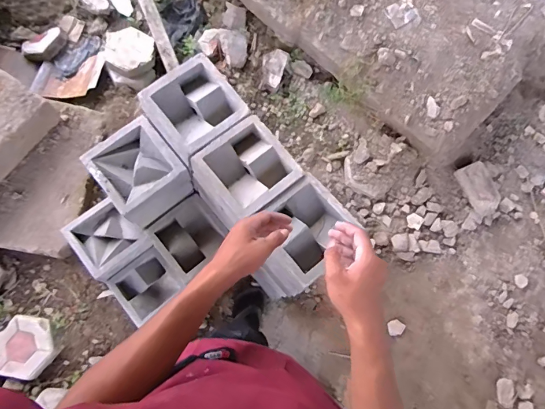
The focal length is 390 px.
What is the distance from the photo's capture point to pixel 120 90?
163.2cm

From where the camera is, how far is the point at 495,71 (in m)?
1.50

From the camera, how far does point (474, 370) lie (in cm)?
153.5

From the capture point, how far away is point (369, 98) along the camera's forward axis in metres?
1.51

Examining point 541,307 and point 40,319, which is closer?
point 40,319

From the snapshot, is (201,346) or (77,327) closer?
(201,346)

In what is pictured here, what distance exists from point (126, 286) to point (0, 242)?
51.0 centimetres

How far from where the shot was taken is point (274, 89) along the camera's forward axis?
1699 millimetres

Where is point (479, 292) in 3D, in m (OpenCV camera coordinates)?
(0.818, 0.344, 1.608)

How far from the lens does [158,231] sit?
1175mm

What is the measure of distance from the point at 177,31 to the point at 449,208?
1416mm

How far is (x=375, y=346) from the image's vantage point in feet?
1.55

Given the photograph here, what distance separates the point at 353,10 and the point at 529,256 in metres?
1.19

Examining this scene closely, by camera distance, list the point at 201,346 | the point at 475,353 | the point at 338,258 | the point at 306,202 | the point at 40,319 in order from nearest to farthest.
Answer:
the point at 338,258 < the point at 201,346 < the point at 306,202 < the point at 40,319 < the point at 475,353

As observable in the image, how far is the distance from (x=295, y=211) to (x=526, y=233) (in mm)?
1201

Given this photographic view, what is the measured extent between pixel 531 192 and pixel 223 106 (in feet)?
4.57

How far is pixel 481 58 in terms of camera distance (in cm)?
149.4

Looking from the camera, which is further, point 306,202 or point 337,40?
point 337,40

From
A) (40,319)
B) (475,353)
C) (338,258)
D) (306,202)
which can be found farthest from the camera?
(475,353)

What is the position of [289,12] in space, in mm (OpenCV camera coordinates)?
(64, -742, 1491)

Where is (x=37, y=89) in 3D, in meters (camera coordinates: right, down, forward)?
(-0.988, -0.485, 1.585)

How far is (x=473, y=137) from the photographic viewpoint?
1666mm

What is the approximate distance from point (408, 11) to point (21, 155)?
5.057 ft
